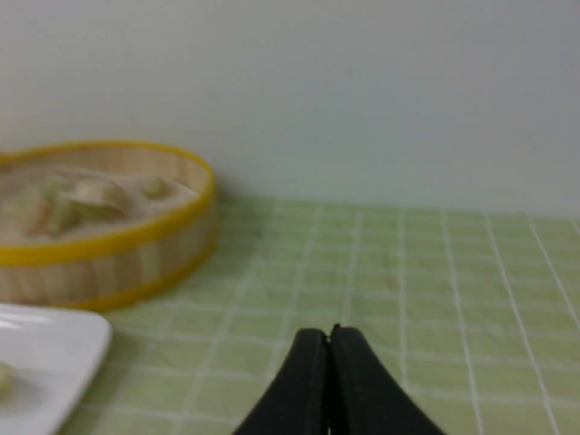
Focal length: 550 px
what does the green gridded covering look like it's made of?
looks like cloth, maybe vinyl
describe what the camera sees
A blurry view of a green surface with a pale grid, a yellow-rimmed round container and part of a white dish on the left, a dark gripper tip at the bottom and a plain pale wall behind.
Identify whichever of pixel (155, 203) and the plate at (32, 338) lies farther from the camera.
pixel (155, 203)
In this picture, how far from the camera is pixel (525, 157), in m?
0.590
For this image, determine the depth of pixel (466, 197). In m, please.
0.624
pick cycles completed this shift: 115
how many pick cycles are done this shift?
115 cycles
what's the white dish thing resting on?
the green checked surface
